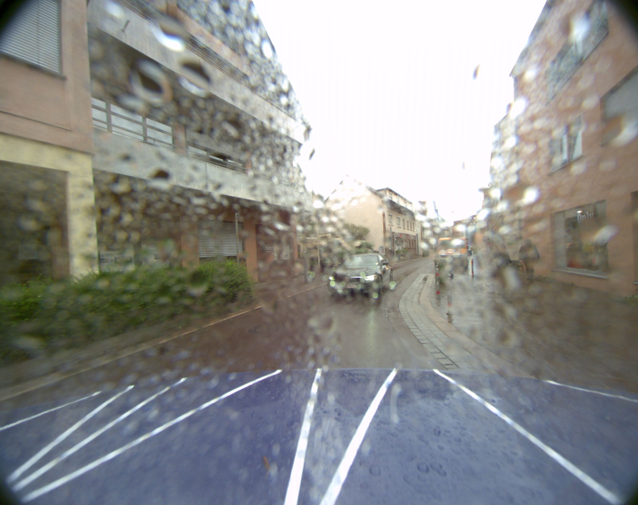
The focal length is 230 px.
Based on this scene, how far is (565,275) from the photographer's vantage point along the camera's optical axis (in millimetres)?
8185

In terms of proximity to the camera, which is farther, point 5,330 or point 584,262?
point 584,262

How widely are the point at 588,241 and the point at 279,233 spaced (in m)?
13.0

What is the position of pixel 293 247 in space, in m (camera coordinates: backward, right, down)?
(-13.28, -1.54, -0.28)

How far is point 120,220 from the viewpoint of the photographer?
7.02 meters

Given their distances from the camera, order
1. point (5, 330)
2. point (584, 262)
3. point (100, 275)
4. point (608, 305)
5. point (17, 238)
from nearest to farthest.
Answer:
point (5, 330) → point (100, 275) → point (608, 305) → point (17, 238) → point (584, 262)

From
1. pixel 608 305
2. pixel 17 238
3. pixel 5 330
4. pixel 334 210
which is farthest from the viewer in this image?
pixel 334 210

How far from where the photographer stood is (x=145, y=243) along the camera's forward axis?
7.35 meters

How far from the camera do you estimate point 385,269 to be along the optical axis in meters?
9.24

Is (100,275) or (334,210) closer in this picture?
(100,275)

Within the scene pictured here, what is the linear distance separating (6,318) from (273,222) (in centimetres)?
960

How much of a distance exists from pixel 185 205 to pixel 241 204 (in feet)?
6.51

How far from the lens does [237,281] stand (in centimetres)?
646

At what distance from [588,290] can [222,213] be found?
13266 millimetres

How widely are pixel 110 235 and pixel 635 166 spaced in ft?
45.9

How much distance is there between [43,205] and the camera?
19.0 feet

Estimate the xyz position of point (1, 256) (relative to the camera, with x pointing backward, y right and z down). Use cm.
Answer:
(-584, -816, 11)

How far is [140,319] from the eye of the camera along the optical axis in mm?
4317

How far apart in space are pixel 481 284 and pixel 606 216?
14.3ft

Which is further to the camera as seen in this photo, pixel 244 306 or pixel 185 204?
pixel 185 204

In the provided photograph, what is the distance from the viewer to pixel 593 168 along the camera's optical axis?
672 cm

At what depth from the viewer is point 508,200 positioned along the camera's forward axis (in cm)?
1520

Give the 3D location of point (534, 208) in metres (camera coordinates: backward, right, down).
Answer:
(-10.29, 9.83, -1.98)
